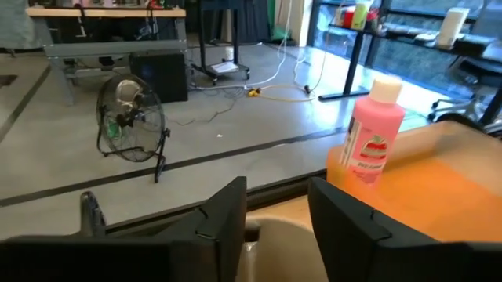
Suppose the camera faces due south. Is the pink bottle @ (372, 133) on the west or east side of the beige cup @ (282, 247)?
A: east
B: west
B
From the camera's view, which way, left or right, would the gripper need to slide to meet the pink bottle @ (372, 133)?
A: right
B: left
A
